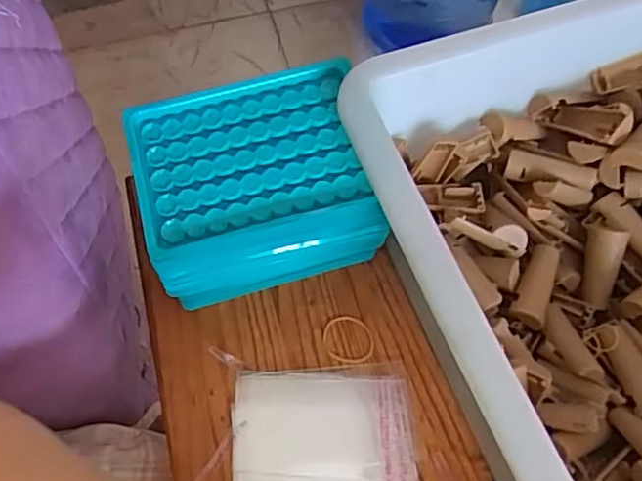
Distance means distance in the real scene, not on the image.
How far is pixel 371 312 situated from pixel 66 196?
203 millimetres

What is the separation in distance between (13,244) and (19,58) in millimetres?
94

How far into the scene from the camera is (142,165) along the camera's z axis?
323 millimetres

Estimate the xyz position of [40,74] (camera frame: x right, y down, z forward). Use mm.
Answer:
(-155, -91, 317)

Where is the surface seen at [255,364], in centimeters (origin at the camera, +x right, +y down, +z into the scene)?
(-4.3, 7.8, 38.4)

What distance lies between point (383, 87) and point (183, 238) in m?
0.135

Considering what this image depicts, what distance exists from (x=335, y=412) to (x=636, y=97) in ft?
0.844

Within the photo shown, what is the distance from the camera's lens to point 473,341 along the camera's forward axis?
0.268m

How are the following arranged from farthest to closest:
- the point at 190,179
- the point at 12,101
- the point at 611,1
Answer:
the point at 611,1, the point at 190,179, the point at 12,101

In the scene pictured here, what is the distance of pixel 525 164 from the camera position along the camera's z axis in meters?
0.388

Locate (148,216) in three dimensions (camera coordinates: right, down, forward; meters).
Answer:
(-0.091, -0.013, 0.309)

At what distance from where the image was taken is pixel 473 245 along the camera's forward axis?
384mm

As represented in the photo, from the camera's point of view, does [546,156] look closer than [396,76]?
No

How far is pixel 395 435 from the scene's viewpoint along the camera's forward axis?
1.208ft

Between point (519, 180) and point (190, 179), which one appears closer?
point (190, 179)

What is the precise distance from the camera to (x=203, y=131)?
330mm

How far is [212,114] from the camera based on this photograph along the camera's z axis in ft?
1.099

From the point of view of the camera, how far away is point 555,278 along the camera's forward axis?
37.6 centimetres

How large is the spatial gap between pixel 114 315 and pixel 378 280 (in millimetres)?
184

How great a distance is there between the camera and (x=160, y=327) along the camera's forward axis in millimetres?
388

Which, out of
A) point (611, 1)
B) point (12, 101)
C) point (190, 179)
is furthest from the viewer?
point (611, 1)

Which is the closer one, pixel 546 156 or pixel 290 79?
pixel 290 79

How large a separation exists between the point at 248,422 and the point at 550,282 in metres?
0.192
